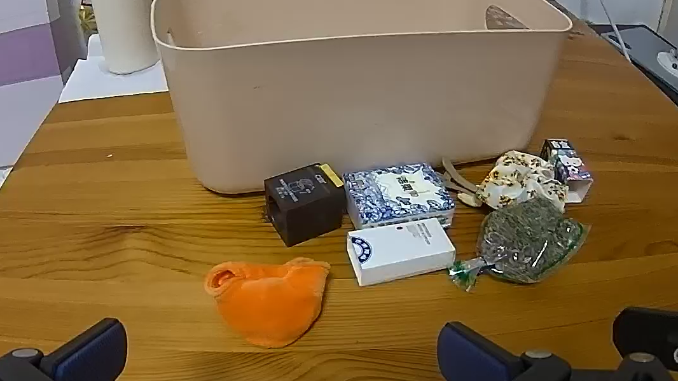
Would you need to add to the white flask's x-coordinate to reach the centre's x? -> yes
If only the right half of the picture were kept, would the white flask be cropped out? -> yes
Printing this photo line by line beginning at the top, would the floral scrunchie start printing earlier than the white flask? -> no
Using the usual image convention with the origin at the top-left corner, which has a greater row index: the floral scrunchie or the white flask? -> the floral scrunchie
